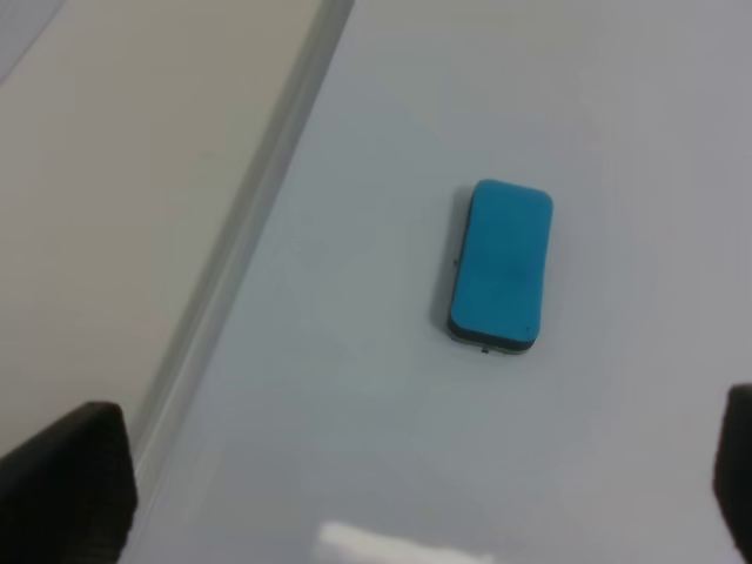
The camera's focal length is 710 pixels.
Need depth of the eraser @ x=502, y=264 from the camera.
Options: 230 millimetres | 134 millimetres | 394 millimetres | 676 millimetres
394 millimetres
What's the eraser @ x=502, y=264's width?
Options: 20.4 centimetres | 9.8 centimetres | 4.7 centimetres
4.7 centimetres
